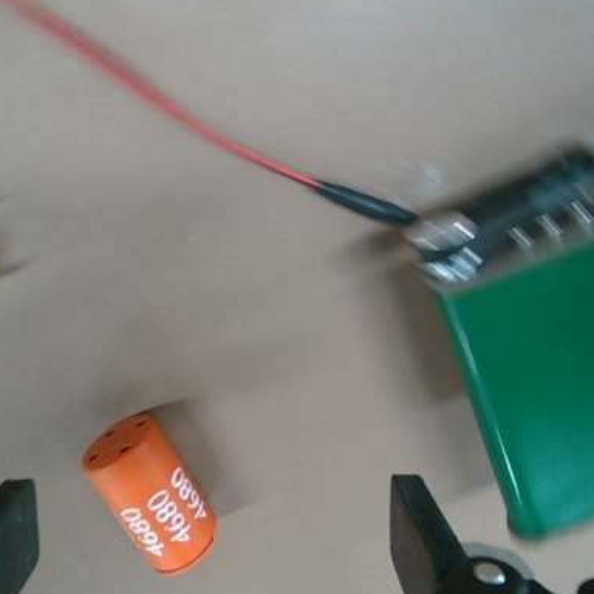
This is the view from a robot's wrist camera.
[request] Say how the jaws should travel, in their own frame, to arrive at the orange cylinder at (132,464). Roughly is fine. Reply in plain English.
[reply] In gripper coordinates, the offset from the fingertips to the orange cylinder at (132,464) is 5 cm to the left, 6 cm down and 14 cm forward.
